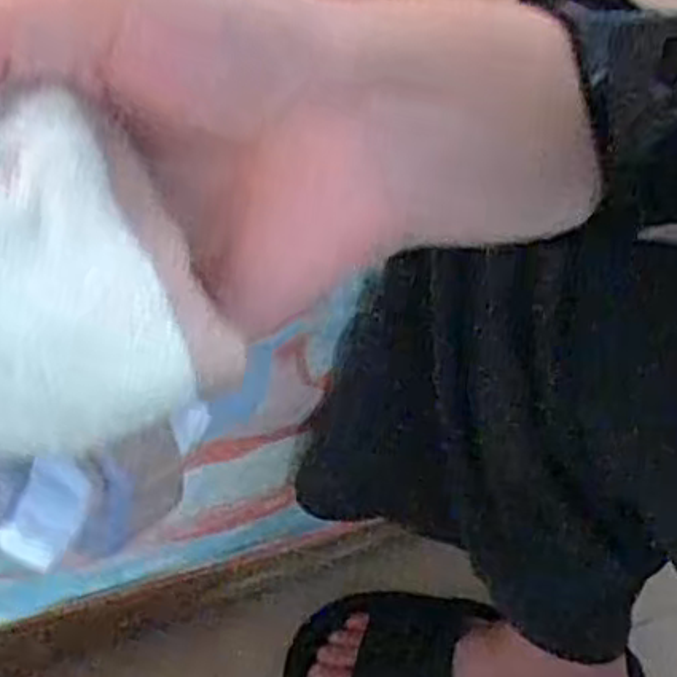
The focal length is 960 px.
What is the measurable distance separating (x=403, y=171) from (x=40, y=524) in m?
0.118

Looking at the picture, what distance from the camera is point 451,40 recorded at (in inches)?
9.06

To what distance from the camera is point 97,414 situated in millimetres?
202

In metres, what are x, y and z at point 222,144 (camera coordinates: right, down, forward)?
(-0.026, -0.044, 0.229)

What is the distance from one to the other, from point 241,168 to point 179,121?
1.7cm

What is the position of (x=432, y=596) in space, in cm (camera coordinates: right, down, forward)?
(7.2, 19.6, 71.0)

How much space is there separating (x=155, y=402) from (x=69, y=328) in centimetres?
2.3

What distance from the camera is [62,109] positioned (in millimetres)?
224

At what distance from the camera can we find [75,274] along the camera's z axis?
199 millimetres

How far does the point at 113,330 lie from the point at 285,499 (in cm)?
40.1

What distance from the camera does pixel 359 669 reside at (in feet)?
2.214

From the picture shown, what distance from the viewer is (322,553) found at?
2.336ft

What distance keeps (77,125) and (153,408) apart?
6.7 cm

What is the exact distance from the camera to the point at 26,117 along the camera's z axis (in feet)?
0.715

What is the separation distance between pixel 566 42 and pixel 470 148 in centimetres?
3.8

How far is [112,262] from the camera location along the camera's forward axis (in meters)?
0.206

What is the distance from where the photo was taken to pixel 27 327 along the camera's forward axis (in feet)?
0.632

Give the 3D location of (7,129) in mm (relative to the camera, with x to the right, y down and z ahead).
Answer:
(-69, -43, 213)
